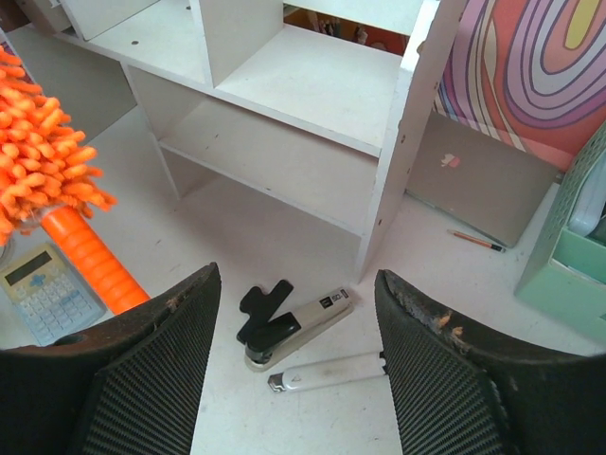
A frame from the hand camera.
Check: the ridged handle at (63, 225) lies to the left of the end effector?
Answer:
Yes
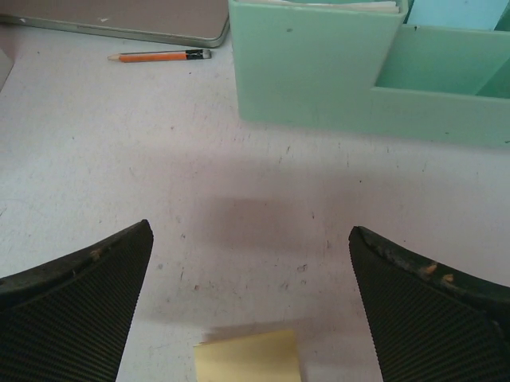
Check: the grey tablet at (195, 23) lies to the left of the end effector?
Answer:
Yes
